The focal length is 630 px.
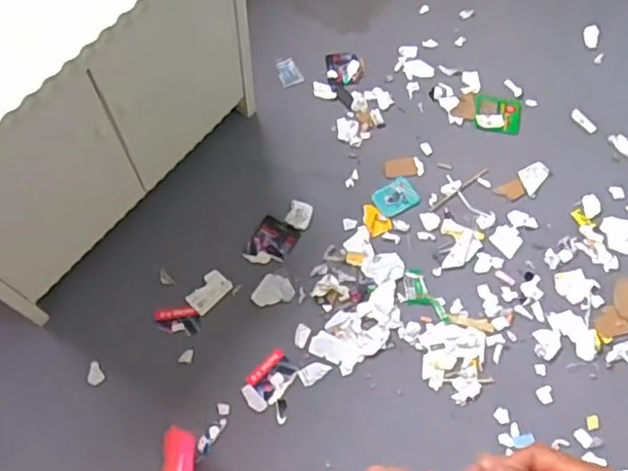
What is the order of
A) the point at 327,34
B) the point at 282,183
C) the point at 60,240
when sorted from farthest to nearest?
the point at 327,34 → the point at 282,183 → the point at 60,240

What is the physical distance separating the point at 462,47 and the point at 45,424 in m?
1.432

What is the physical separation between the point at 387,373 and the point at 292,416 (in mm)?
228

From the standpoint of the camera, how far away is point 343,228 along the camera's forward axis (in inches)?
59.98

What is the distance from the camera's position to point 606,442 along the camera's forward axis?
53.32 inches

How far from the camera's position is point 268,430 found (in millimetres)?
1347

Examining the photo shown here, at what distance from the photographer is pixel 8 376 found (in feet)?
4.532

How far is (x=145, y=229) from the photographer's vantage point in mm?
1469

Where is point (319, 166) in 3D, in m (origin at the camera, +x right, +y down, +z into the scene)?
(0.014, -0.173, 1.585)

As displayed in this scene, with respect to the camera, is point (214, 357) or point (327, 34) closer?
point (214, 357)

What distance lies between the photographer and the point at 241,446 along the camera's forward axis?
1.336m

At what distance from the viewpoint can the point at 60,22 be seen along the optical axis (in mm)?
973

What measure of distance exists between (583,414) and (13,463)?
4.078ft

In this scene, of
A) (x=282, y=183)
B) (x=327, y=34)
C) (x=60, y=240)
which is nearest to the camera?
(x=60, y=240)

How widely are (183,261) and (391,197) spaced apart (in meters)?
0.528

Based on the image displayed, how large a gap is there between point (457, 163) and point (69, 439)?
112.2 centimetres

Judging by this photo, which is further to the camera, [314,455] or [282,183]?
[282,183]

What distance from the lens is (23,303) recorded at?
128.6 centimetres

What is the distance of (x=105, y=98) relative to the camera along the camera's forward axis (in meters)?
1.094

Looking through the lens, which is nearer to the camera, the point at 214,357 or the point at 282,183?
the point at 214,357

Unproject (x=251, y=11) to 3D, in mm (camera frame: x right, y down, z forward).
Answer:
(-172, -617, 1724)

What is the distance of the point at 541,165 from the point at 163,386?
1063 mm

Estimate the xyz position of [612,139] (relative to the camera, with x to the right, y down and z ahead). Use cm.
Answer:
(77.2, -24.8, 166.7)
